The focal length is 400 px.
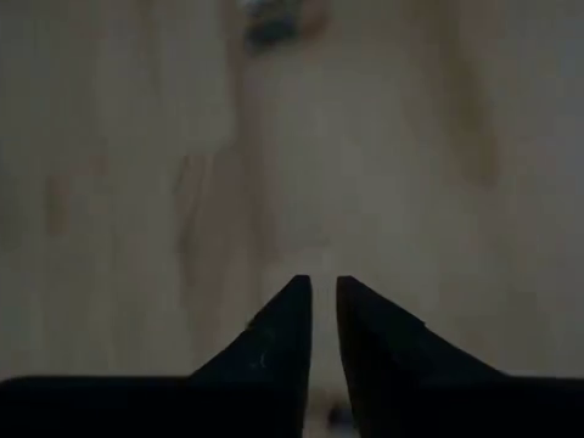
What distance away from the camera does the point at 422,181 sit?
0.21 meters

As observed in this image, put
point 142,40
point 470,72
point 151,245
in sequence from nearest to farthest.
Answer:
point 470,72 → point 151,245 → point 142,40

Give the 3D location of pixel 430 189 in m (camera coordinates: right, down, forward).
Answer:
(0.075, -0.016, 0.214)

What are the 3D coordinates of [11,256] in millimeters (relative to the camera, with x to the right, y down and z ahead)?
(-191, 25, 263)

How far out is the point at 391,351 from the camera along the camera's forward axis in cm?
6.7

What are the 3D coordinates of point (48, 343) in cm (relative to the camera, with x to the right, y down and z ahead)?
(-15.5, 7.9, 24.6)

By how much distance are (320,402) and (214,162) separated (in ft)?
0.49

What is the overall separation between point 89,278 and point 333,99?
0.19 m

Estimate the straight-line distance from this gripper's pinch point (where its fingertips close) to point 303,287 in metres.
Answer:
0.02

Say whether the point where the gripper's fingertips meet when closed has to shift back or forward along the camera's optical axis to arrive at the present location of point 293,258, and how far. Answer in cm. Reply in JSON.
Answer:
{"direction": "forward", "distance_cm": 11.4}

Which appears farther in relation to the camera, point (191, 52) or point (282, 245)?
point (191, 52)

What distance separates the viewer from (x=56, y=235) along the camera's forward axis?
0.26 meters

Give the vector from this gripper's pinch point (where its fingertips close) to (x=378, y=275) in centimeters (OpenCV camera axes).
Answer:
(3.7, 1.1, 10.3)

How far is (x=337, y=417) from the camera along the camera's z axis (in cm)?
19.8

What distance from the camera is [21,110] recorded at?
0.927 ft

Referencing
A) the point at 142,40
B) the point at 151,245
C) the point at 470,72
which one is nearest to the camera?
the point at 470,72

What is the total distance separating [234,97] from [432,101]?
4.67 inches

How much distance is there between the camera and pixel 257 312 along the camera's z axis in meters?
0.22

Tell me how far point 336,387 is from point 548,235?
133mm

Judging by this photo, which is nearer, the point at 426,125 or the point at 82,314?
the point at 426,125

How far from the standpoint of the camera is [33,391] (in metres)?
0.03

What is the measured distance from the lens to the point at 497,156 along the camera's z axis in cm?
21.0

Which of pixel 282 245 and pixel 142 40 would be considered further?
pixel 142 40

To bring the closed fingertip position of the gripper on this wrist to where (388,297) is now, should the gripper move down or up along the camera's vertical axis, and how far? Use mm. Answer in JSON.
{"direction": "down", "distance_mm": 23}

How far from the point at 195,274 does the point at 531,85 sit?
215 millimetres

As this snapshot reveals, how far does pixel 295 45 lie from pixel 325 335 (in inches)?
6.87

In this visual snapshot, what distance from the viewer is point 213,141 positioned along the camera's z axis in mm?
246
